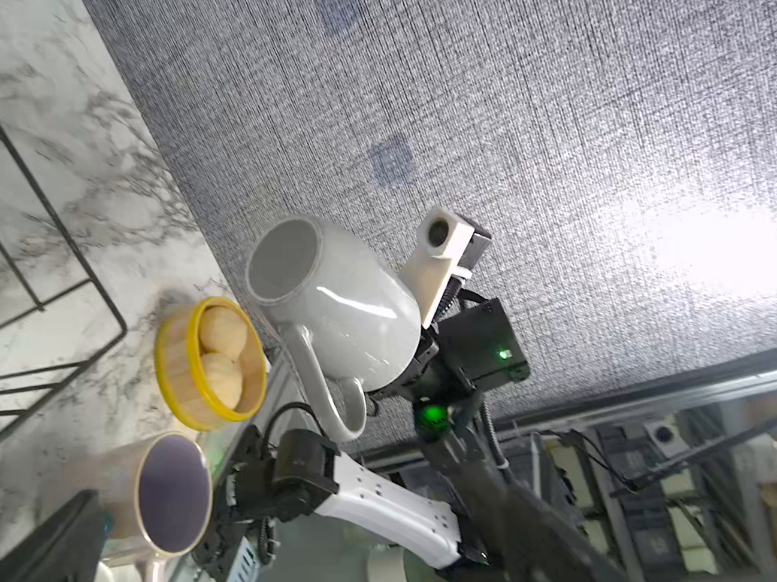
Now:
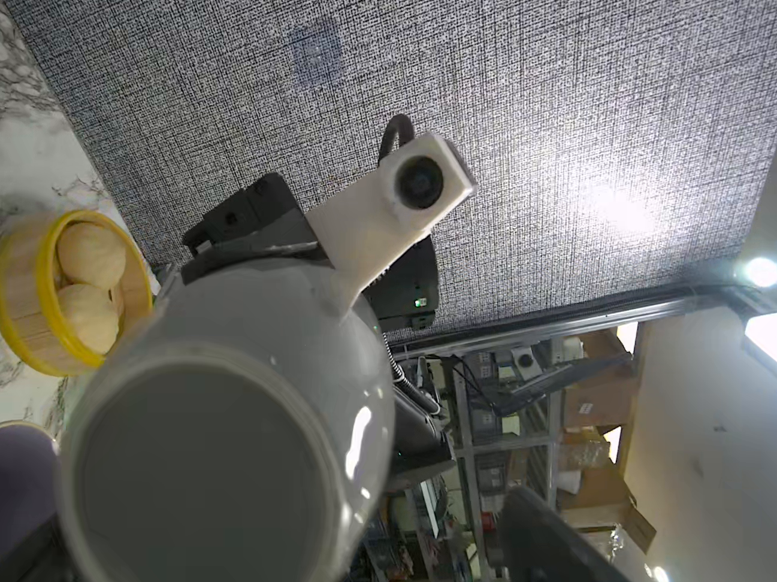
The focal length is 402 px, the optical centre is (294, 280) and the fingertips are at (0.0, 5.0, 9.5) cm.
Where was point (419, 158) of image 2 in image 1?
[435, 217]
